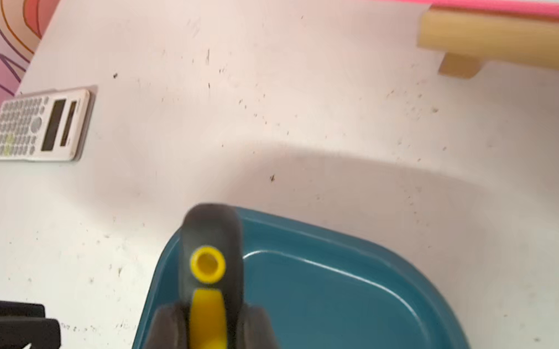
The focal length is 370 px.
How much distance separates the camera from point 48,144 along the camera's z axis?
1.216 feet

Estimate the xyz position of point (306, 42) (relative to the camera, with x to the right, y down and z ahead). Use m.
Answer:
(0.020, -0.100, 0.295)

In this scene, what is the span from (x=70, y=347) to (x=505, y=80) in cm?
36.9

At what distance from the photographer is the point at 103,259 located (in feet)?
1.05

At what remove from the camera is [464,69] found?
0.793 feet

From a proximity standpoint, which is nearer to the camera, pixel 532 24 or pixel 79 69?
pixel 532 24

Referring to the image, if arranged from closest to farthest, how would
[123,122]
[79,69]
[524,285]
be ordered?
[524,285] → [123,122] → [79,69]

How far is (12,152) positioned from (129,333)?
255 mm

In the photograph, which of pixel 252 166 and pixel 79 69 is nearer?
pixel 252 166

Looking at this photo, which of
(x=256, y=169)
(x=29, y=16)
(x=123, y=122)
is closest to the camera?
(x=256, y=169)

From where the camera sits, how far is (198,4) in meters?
0.35

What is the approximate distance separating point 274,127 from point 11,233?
310mm

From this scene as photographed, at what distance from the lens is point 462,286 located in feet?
0.74

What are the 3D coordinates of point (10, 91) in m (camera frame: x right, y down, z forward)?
(-0.408, -0.115, 0.496)

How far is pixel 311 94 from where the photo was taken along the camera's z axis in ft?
0.93

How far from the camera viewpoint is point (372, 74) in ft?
0.88

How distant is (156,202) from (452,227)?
21.5cm

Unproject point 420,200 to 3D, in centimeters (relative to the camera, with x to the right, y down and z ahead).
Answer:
(8.1, 1.2, 24.2)

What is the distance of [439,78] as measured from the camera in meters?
0.25

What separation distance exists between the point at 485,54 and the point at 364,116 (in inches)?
3.16

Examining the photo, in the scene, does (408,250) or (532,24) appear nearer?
(532,24)

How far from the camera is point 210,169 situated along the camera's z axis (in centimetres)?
30.0
